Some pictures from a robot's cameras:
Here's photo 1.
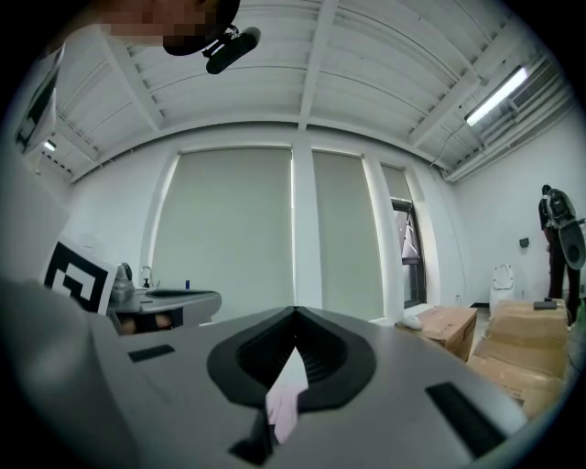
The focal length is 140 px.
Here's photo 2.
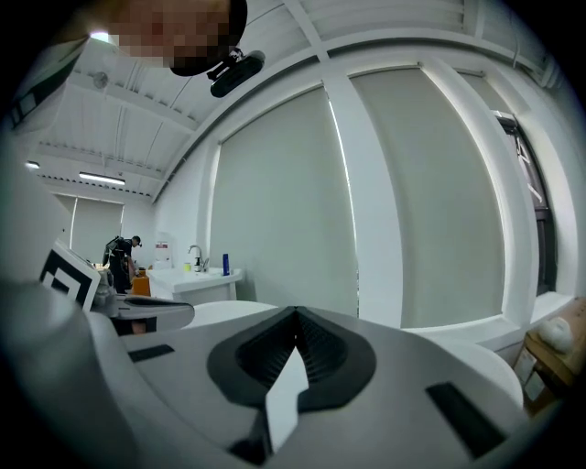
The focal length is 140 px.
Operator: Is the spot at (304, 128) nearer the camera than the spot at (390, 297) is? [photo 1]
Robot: no
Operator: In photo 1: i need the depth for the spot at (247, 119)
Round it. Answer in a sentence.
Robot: The depth is 130 centimetres.
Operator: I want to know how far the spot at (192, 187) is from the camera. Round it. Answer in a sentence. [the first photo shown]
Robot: The camera is 137 centimetres from the spot at (192, 187).
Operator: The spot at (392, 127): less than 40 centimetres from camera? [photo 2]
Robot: no
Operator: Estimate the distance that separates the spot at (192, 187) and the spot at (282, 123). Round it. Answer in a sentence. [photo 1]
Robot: It's about 138 centimetres.
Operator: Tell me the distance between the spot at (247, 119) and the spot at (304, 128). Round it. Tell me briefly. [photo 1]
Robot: Looks like 72 centimetres.
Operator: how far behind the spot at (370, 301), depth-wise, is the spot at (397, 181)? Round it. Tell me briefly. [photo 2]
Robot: 10 centimetres behind.
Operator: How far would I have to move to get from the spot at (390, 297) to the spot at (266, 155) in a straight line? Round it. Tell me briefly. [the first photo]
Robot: ~221 centimetres
